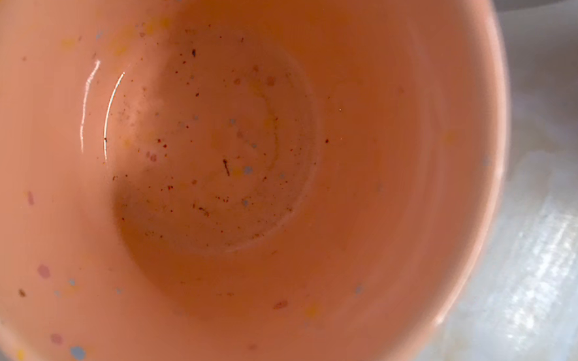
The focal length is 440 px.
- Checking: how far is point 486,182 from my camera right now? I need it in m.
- Point 486,182 appears at a camera distance of 0.069 metres.
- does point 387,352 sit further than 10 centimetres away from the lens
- no
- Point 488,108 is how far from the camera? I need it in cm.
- From the viewpoint of this photo, point 488,108 is 6.9 centimetres away.
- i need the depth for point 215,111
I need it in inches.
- Point 215,111 lies at roughly 4.9 inches from the camera.
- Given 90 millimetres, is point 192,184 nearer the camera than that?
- no
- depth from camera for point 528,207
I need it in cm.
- The camera sees point 528,207 at a depth of 16.8 centimetres.
